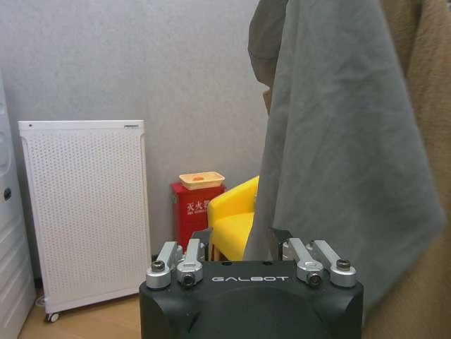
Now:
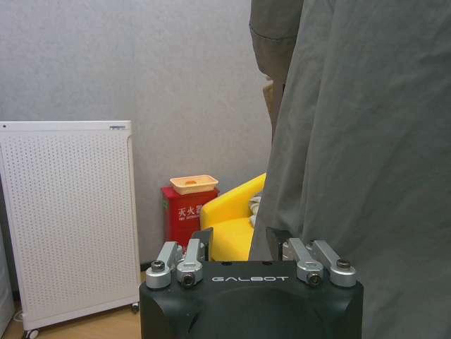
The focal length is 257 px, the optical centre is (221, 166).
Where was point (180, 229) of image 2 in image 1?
[189, 223]
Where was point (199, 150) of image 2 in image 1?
[207, 148]
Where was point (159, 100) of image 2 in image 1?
[169, 101]
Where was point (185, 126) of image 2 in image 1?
[193, 125]
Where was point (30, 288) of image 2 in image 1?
[52, 274]
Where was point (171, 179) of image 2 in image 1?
[180, 176]
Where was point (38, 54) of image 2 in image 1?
[58, 58]
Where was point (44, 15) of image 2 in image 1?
[64, 23]
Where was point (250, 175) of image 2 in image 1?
[254, 173]
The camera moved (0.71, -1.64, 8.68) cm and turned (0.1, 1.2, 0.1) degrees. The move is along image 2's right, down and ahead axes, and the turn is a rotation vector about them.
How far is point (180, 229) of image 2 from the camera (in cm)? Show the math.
Match in image 1: (189, 223)
Lens distortion: small
With the camera's turn undone = (189, 223) rotated by (-0.1, -1.2, -0.1) degrees = (184, 224)
Shift in y = 224 - 229 = -5 px, too small to triangulate
Estimated depth: about 169.6 cm
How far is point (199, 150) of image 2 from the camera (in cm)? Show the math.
Match in image 1: (207, 148)
Lens distortion: small
With the camera's turn undone = (207, 148) rotated by (-0.1, -1.2, -0.1) degrees = (202, 148)
Shift in x = 202 - 199 = 3 px, too small to triangulate
Estimated depth: about 191.4 cm
